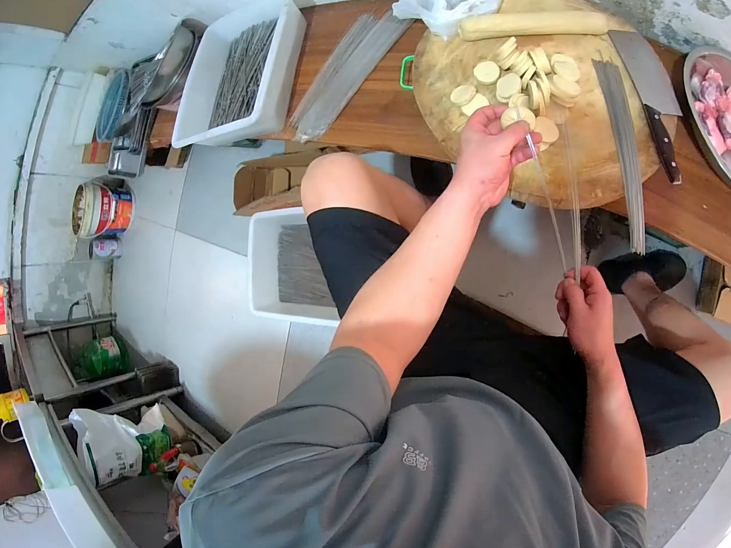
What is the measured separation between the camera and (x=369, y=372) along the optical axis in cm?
30.6

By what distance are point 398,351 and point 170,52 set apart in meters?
1.007

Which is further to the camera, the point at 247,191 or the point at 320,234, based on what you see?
the point at 247,191

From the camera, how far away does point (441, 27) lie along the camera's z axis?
456 mm

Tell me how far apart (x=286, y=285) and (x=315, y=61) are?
0.705 meters

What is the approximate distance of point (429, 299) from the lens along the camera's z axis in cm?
36.0

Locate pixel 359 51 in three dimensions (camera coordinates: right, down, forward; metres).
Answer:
(-0.018, -0.496, 0.626)

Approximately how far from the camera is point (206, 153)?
1247 mm

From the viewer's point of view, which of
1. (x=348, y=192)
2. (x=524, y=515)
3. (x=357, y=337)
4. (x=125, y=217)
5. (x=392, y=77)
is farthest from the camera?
(x=125, y=217)

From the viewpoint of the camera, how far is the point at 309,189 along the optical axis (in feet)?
1.515

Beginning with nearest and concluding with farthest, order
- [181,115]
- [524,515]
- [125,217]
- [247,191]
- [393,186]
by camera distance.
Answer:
[524,515], [393,186], [181,115], [247,191], [125,217]

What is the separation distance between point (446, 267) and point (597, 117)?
35.4 cm

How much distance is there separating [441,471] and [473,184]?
285 millimetres

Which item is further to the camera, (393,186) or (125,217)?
(125,217)

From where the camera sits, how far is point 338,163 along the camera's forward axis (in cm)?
44.1

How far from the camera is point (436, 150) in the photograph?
0.566 metres

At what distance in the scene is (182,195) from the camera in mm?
1338

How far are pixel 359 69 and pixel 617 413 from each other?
76.2 cm

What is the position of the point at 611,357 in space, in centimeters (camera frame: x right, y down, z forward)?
(30.6, 9.8, 32.6)

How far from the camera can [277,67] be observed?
616 millimetres

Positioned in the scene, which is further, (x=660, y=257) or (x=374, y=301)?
(x=660, y=257)

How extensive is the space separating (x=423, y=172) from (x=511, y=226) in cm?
26.1

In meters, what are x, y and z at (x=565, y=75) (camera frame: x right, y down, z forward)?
(0.292, -0.306, 0.371)
